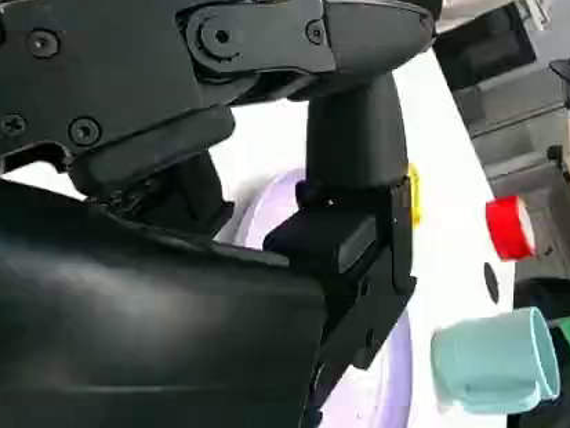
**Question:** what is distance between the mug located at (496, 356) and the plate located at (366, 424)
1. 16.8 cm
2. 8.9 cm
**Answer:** 1

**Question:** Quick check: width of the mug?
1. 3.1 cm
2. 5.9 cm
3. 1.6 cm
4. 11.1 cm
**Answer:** 4

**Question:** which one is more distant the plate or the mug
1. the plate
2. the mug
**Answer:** 2

